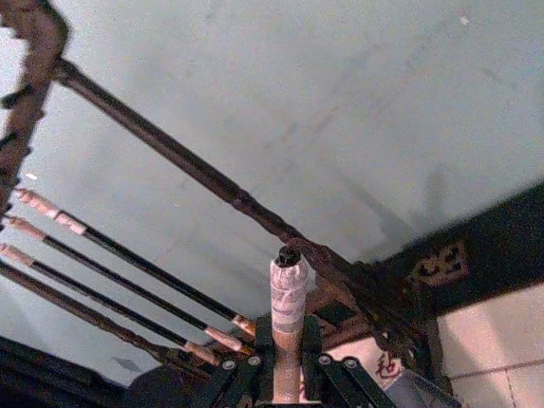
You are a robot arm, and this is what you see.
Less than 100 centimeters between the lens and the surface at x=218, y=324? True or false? true
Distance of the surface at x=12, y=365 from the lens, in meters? 0.859 meters
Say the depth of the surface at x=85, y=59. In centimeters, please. 31.7 centimeters
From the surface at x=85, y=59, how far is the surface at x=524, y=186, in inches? 15.5 inches
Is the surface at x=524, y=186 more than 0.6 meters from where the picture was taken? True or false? false
